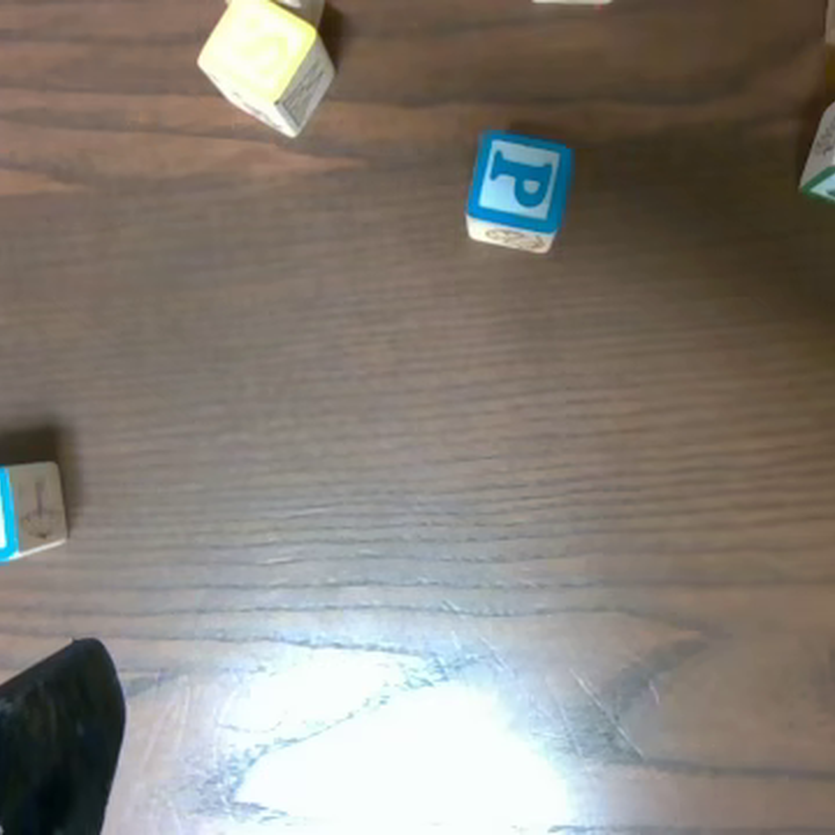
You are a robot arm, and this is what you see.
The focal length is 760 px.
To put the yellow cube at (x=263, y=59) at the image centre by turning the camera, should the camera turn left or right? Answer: left
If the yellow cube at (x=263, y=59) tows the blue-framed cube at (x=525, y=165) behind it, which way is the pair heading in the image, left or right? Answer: left
